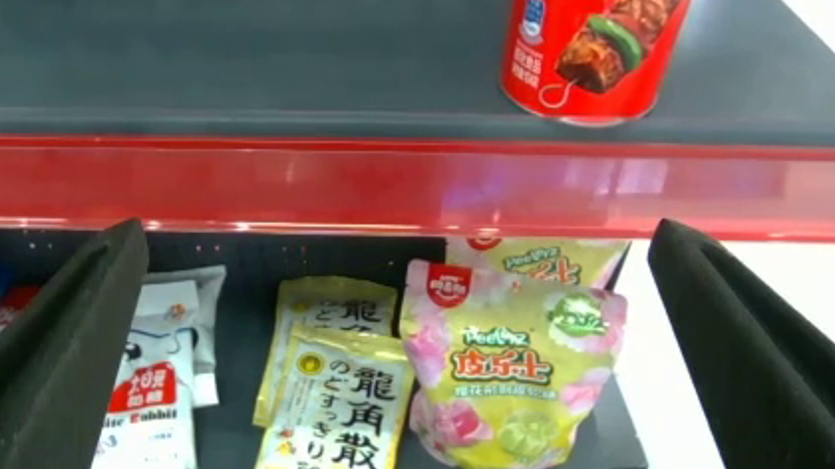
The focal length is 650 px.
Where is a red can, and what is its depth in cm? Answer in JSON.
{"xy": [605, 8], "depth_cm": 23.0}
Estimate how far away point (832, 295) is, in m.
1.523
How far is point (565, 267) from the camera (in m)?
0.578
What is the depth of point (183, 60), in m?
0.307
